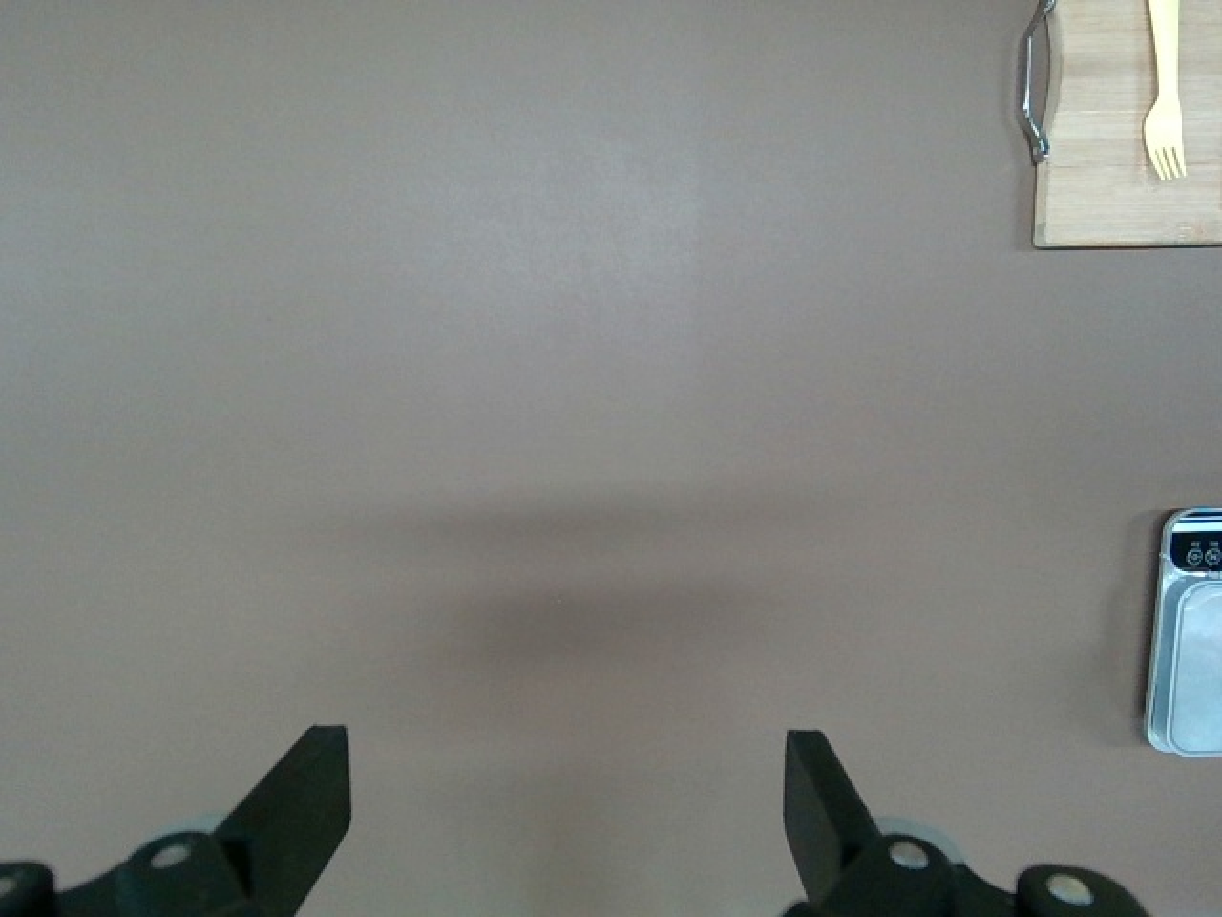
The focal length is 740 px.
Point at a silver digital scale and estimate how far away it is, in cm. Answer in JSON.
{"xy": [1186, 650], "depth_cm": 57.1}
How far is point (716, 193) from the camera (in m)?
0.539
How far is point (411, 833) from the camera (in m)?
0.617
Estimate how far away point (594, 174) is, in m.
0.535
